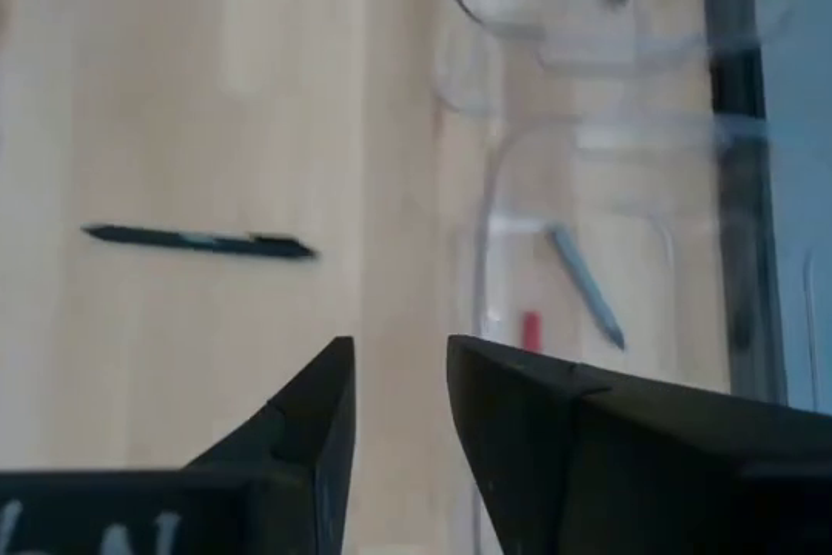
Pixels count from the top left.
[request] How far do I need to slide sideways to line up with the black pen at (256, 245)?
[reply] left: 76 mm
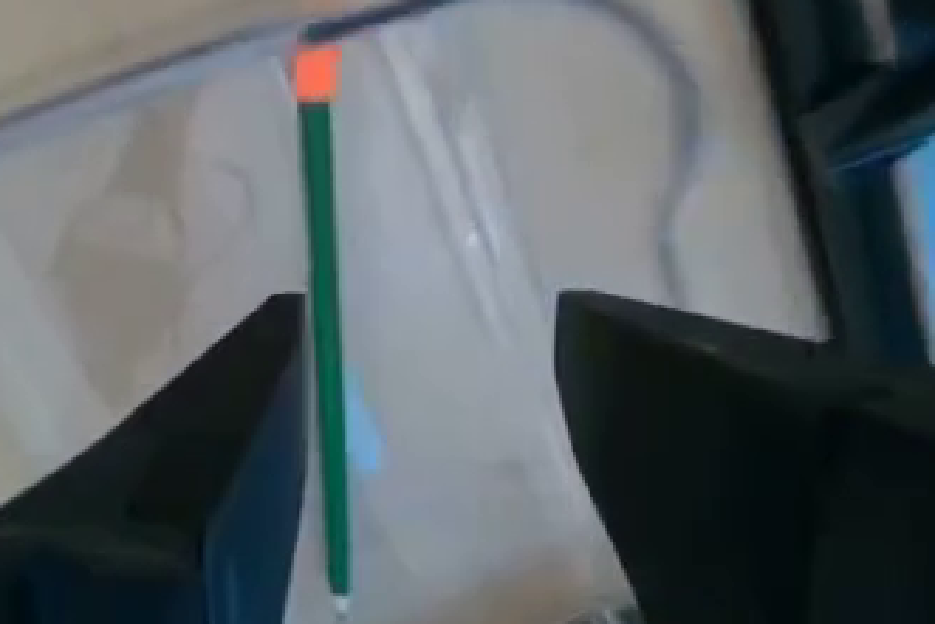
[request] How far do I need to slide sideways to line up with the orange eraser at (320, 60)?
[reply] left: 15 mm
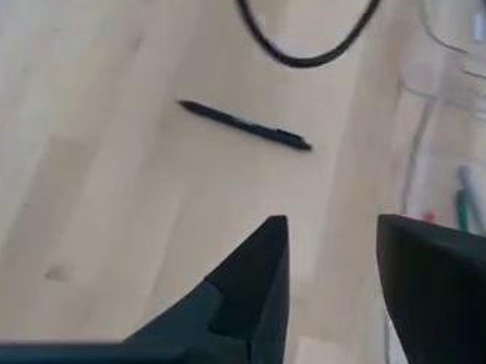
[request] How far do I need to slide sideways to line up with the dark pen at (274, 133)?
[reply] left: 25 mm
